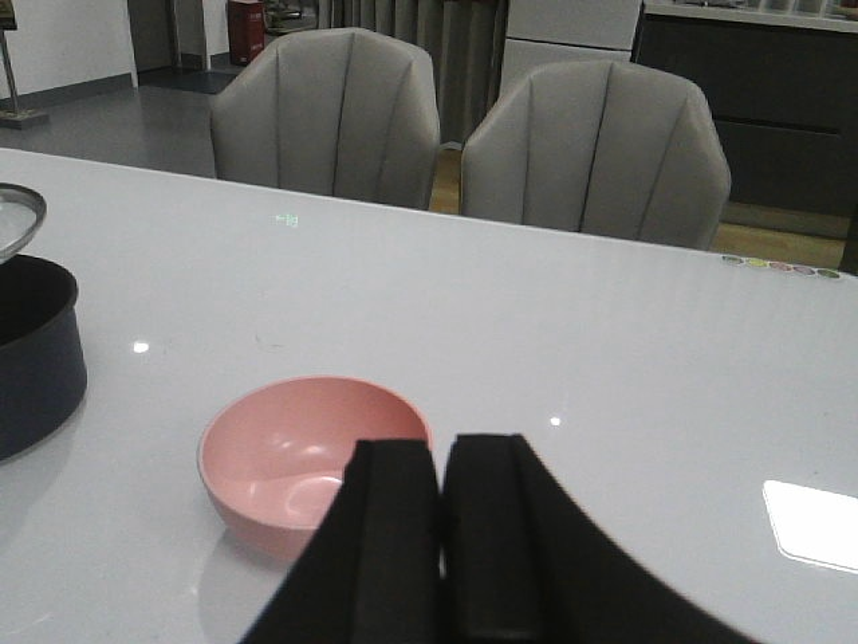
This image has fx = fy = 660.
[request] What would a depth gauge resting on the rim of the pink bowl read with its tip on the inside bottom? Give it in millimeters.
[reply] About 45 millimeters
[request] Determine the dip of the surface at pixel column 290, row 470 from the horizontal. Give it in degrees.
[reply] About 55 deg
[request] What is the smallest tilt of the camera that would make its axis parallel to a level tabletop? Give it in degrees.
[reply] About 29 deg
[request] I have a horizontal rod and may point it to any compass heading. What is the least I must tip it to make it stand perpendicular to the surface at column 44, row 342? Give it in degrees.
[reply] About 5 deg
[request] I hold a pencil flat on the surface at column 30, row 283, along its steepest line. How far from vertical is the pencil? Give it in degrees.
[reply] About 2 deg
